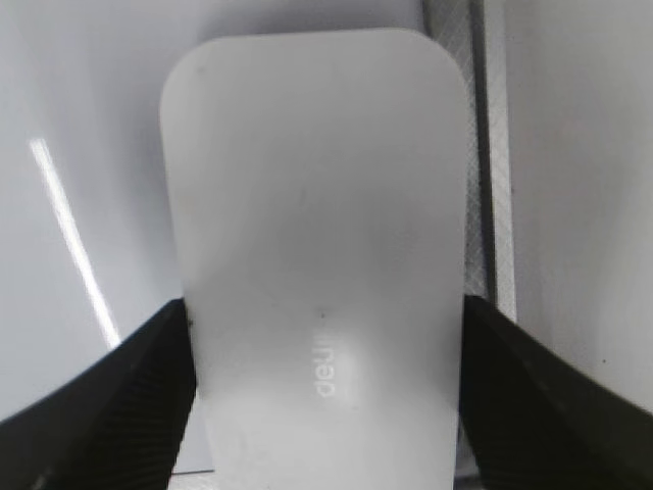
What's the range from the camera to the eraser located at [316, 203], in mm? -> 101mm
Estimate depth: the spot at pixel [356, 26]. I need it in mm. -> 123mm
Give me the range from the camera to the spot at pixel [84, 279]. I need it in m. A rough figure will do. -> 0.15m
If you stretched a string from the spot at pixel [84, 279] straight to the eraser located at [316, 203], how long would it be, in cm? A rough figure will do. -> 9cm
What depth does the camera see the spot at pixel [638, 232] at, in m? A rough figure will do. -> 0.14m
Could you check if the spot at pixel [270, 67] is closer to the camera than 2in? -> No
